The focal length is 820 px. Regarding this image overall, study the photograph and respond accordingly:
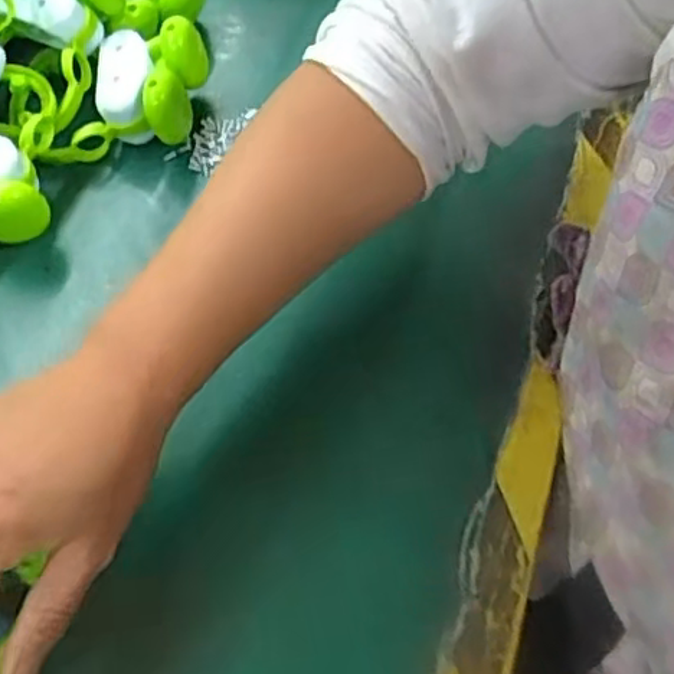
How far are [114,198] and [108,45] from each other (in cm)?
9.9

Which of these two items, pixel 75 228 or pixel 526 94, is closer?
pixel 526 94

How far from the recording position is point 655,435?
0.298 metres

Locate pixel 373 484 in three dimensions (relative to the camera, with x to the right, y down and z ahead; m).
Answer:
(0.018, 0.076, 0.456)

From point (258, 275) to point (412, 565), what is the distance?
18.1 centimetres

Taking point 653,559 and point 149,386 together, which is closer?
point 653,559

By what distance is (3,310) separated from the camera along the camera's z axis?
0.476 metres

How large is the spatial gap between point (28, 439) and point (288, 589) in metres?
0.165

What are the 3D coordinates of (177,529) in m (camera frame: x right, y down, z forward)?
(-0.081, 0.096, 0.424)

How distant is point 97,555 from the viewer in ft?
1.108

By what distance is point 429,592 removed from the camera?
1.457 ft

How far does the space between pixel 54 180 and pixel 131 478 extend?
257mm

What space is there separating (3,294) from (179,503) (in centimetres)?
17.1

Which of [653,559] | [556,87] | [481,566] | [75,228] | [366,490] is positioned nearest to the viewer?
[653,559]

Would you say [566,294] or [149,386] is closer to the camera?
[149,386]

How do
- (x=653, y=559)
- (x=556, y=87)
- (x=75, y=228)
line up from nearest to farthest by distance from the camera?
1. (x=653, y=559)
2. (x=556, y=87)
3. (x=75, y=228)

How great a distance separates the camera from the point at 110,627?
40.4 cm

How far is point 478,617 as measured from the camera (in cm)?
40.1

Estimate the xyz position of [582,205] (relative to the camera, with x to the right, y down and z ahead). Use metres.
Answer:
(0.146, -0.081, 0.509)

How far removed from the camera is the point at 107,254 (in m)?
0.500

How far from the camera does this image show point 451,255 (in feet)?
1.633

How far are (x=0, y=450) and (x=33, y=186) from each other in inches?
7.48

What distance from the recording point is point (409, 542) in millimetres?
451
